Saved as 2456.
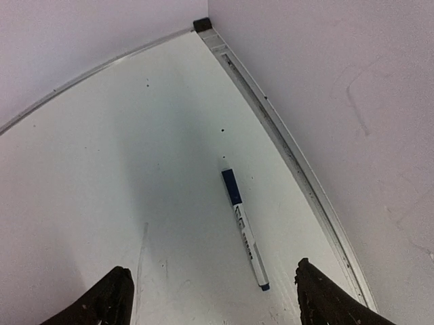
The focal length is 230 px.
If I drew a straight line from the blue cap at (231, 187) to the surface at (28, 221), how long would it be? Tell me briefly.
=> 28.7 centimetres or so.
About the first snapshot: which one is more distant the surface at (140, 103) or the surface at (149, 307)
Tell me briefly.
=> Probably the surface at (140, 103).
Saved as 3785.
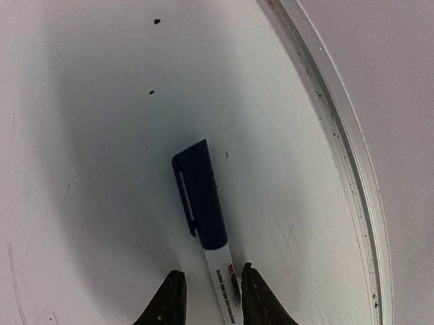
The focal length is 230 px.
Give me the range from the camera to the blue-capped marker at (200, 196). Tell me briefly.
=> 9.1 centimetres, roughly.
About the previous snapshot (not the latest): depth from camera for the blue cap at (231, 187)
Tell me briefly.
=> 25.9 centimetres.
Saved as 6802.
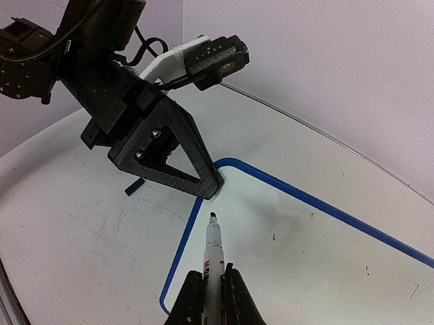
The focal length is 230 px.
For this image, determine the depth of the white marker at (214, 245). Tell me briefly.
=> About 10.9 centimetres from the camera.
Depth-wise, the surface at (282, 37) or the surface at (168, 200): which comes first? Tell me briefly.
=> the surface at (168, 200)
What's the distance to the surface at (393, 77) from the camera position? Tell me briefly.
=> Around 38.6 centimetres.
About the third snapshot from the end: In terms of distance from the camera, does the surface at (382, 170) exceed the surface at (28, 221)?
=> No
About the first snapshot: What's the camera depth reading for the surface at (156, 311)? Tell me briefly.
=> Approximately 21.9 centimetres.
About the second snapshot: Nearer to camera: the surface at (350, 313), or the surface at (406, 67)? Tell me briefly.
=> That's the surface at (406, 67).
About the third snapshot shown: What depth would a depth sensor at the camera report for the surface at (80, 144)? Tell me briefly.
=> Around 48.0 centimetres.
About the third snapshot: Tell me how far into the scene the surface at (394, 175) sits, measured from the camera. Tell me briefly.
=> Estimated at 48.8 centimetres.
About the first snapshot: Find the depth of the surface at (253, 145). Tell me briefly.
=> Estimated at 27.8 centimetres.
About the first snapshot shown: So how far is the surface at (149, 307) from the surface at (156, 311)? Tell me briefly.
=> They're about 0.9 centimetres apart.
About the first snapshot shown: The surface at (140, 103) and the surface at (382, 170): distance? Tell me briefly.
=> The distance is about 29.5 centimetres.
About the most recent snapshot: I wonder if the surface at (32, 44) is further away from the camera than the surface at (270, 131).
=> No
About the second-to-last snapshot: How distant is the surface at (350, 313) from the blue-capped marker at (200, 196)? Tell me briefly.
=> Just about 11.7 centimetres.
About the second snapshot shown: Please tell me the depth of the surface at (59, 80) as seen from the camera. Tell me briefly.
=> The surface at (59, 80) sits about 9.1 centimetres away.
